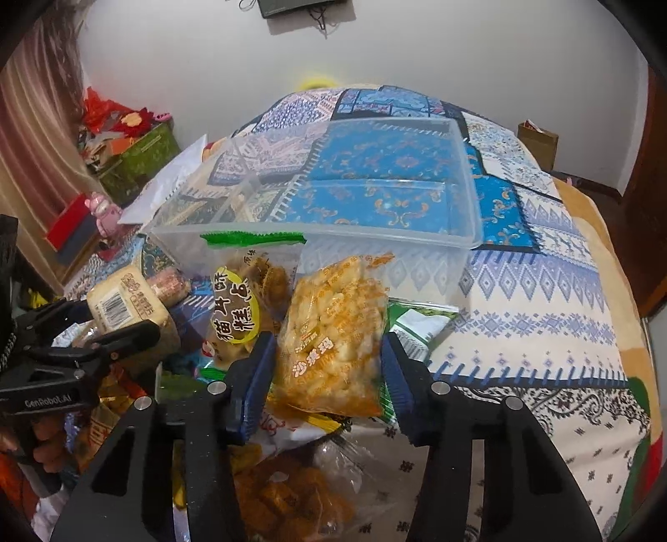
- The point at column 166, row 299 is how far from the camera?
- I'd estimate 8.4 in.
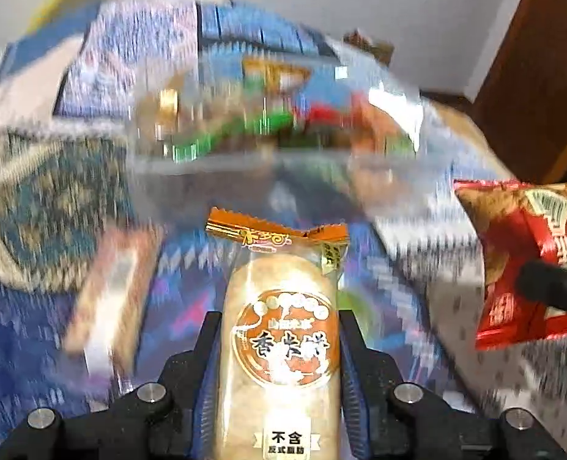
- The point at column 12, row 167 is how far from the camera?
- I'd estimate 11.5 in.
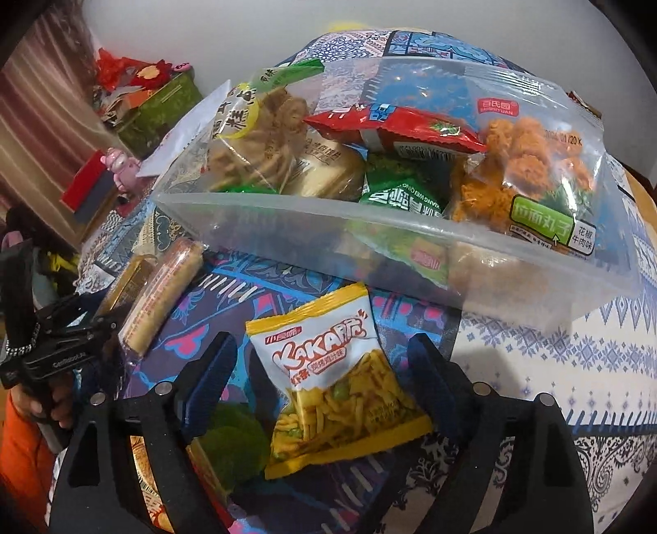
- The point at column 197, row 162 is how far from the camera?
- I'd estimate 6.0 in.
